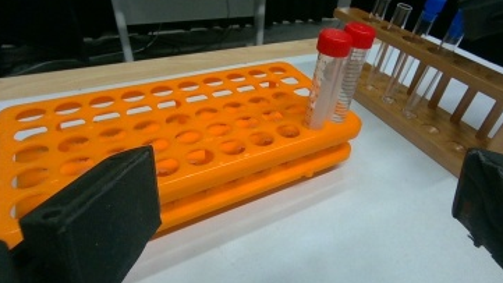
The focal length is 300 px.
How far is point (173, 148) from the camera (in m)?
0.20
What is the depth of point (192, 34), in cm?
208.2
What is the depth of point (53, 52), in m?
1.47
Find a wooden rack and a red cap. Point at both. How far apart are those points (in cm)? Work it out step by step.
Wooden rack: at (438, 131), depth ≈ 30.7 cm
Red cap: at (333, 45), depth ≈ 18.1 cm
Difference in the image plane ≈ 13.8 cm
Depth difference = 30.7 - 18.1 = 12.6 cm
Straight-line distance = sqrt(difference in the image plane^2 + depth difference^2) = sqrt(13.8^2 + 12.6^2) = 18.7 cm
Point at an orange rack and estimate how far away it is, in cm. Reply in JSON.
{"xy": [216, 120], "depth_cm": 22.5}
